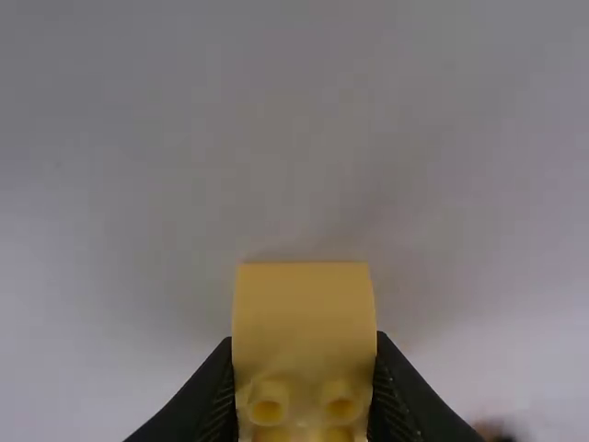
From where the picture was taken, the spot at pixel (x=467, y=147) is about 2.9 inches away.
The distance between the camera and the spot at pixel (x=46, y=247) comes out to 3.3 inches.
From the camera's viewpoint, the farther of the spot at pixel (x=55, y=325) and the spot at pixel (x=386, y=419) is the spot at pixel (x=55, y=325).
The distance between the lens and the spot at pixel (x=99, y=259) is 3.4 inches.
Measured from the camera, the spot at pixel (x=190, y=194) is 3.0 inches away.
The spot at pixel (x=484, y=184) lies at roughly 3.1 inches from the camera.
